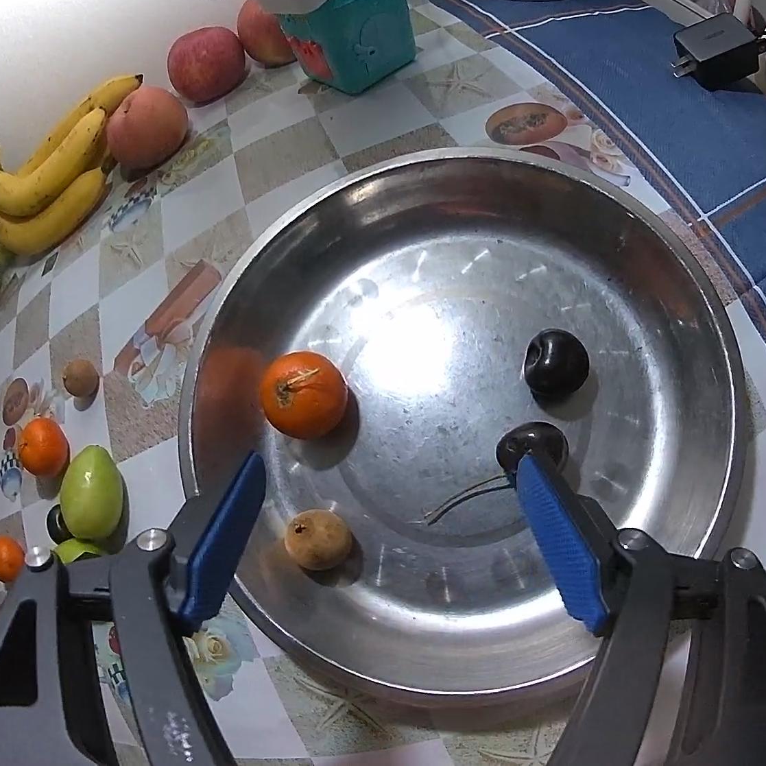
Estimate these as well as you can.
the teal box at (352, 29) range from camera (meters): 0.215
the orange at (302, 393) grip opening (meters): 0.037
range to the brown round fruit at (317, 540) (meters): 0.148
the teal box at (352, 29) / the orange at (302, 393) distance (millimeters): 229
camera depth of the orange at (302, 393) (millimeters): 161
